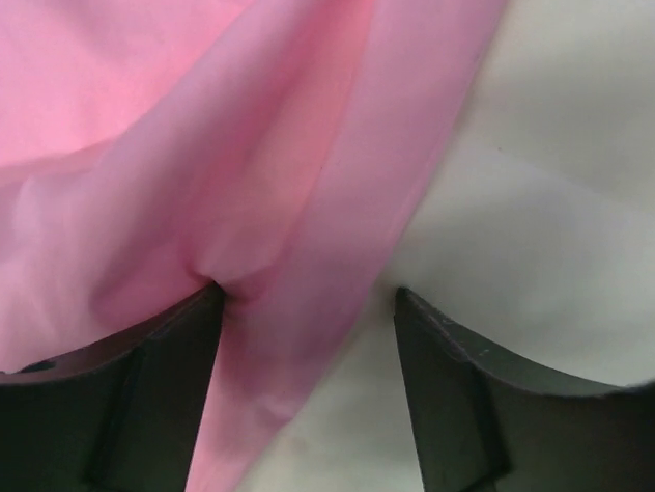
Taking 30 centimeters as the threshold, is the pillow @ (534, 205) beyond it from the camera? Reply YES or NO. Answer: NO
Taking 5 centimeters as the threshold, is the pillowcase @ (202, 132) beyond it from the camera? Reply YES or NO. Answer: YES
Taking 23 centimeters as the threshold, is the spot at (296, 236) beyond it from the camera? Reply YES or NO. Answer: NO
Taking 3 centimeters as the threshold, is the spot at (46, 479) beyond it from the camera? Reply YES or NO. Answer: YES
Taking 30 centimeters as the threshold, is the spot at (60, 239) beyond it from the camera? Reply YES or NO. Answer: NO
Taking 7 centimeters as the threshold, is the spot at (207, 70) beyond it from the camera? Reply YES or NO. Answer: YES
